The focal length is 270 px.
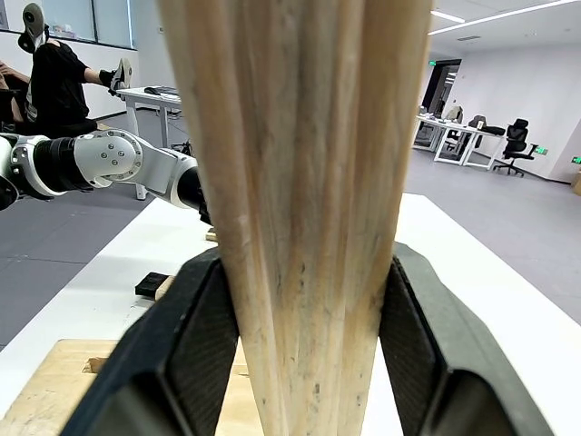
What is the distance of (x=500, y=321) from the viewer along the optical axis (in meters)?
0.401

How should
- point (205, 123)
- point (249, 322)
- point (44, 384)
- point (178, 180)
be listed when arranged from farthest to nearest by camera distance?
point (178, 180), point (44, 384), point (249, 322), point (205, 123)

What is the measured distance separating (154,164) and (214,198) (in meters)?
0.306

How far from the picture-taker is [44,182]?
0.309m

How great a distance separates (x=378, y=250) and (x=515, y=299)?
1.732 feet

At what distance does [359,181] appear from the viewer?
0.061m

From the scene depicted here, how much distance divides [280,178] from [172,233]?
473mm

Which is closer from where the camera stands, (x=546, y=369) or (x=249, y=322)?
(x=249, y=322)

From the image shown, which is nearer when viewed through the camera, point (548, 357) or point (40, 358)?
point (40, 358)

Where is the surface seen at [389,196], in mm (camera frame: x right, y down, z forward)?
(20, -8, 62)

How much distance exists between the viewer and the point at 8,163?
290mm

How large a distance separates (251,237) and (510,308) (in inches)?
20.26

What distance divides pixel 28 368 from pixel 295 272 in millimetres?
325

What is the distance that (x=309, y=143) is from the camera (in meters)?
0.059

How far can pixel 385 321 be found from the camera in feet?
0.247

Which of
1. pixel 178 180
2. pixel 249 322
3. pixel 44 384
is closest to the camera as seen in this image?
pixel 249 322

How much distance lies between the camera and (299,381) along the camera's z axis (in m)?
0.089

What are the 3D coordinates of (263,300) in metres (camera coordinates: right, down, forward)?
(-0.010, 0.019, 0.076)

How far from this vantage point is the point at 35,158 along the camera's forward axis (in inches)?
11.77

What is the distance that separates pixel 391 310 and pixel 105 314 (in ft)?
1.158

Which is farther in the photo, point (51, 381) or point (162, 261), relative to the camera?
point (162, 261)

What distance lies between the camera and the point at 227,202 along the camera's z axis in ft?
0.209

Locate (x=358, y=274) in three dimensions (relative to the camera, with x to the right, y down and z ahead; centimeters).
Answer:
(1.5, 1.1, 7.0)
